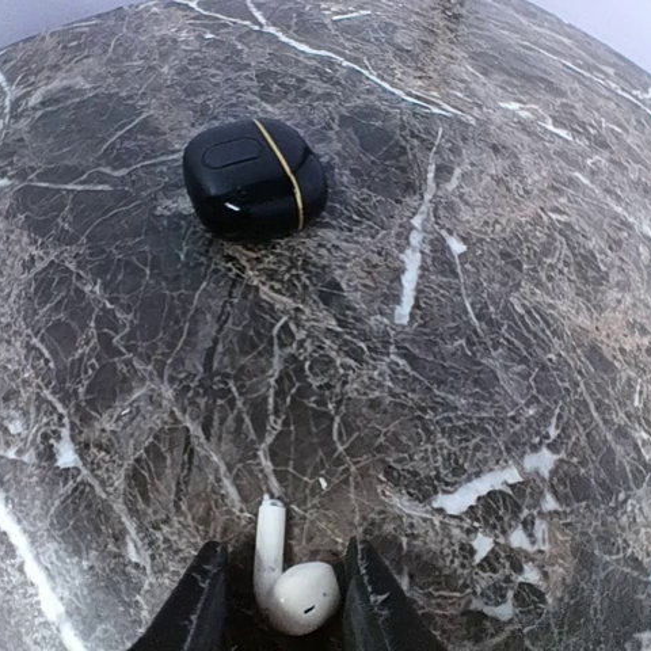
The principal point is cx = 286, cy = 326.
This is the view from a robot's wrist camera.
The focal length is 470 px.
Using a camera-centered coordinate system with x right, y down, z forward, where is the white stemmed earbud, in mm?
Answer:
(3, 57, 86)
